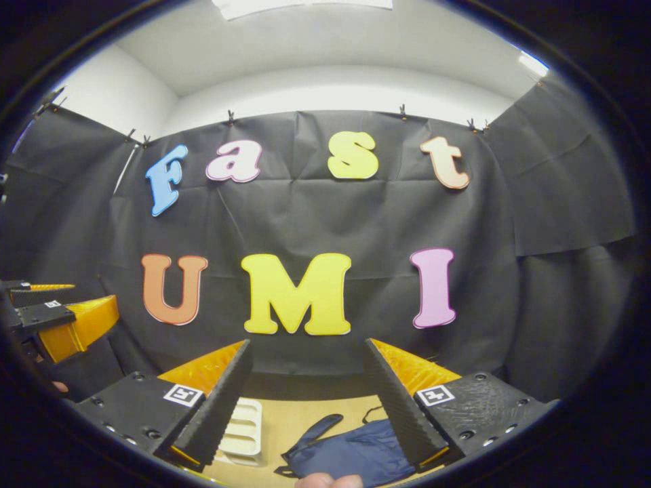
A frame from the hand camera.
Q: Find the depth of the point at 252,241.
A: It's roughly 708 mm from the lens.
Q: how far away is the point at 201,328 from the camera in this shot
A: Around 650 mm.
Q: depth check: the point at 205,224 vs the point at 338,99, which is farther
A: The point at 338,99 is further away.
Q: For this image, determine the depth of the point at 340,232.
A: It's roughly 703 mm from the lens.
Q: For my depth test, please say which of the point at 459,350 and the point at 168,187 is the farther object.
A: I think the point at 168,187.
Q: Checking: how far is the point at 201,328 from the point at 168,187?
A: Looks like 660 mm.
